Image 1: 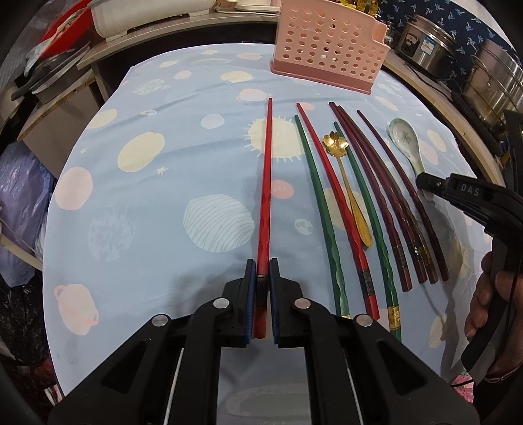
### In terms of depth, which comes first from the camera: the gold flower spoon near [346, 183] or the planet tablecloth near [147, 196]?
planet tablecloth

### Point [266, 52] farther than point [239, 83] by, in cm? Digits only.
8.6

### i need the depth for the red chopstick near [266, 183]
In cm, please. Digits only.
15.7

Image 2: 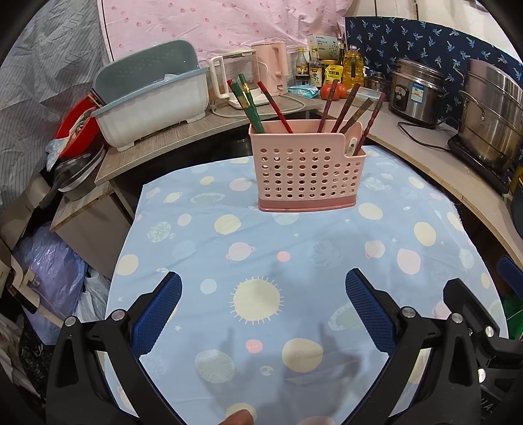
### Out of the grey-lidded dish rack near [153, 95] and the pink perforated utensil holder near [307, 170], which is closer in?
pink perforated utensil holder

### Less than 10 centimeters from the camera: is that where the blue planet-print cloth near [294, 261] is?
no

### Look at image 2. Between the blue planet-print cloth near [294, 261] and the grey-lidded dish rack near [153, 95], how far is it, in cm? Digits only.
58.9

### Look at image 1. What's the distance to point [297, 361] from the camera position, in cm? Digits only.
10.1

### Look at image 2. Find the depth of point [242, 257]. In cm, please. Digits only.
29.8

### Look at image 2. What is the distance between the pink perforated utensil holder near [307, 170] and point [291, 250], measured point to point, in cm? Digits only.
12.4

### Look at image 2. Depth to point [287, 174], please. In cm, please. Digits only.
31.3

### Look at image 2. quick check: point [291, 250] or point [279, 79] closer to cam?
point [291, 250]

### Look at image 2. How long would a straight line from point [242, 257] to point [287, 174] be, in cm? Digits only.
14.6

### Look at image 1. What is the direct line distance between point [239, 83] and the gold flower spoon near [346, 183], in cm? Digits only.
19.8

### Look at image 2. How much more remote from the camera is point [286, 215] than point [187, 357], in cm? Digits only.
16.1

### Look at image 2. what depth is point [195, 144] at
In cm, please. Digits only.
67.1

